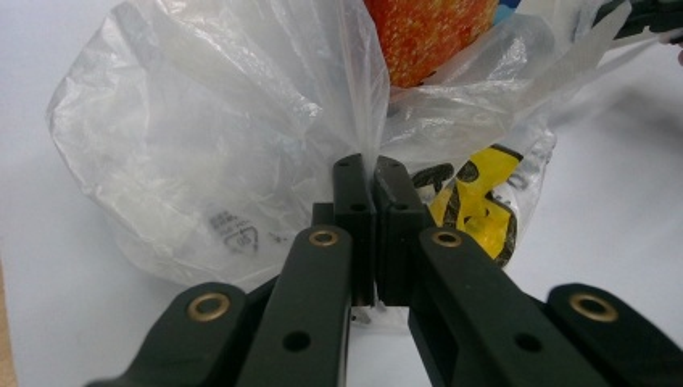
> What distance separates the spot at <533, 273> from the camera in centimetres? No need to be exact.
18
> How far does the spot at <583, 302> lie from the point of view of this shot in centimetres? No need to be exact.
6
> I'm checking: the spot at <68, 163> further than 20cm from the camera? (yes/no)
No
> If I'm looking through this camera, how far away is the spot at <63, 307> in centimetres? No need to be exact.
13
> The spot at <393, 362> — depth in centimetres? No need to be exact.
15
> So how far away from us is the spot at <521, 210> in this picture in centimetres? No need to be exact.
21
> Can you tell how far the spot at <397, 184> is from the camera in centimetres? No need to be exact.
9
